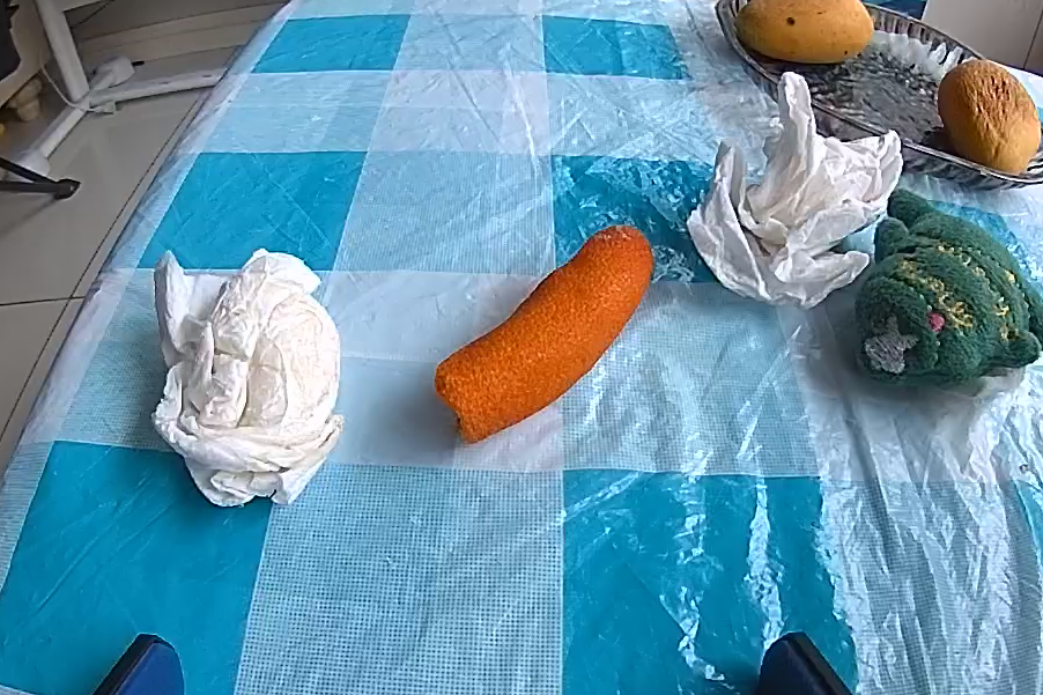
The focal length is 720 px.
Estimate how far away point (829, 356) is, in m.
0.15
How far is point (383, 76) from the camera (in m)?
0.23
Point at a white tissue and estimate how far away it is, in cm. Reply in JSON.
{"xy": [251, 348], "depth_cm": 13.3}
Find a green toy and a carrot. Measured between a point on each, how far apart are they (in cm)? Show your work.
Green toy: at (951, 307), depth ≈ 13.2 cm
Carrot: at (508, 375), depth ≈ 13.2 cm
Gap across the image ≈ 10.3 cm
Depth gap = 13.2 - 13.2 = 0.0 cm
Distance = √(gap across the image² + depth gap²) = √(10.3² + 0.0²) = 10.3 cm
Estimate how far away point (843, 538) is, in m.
0.12
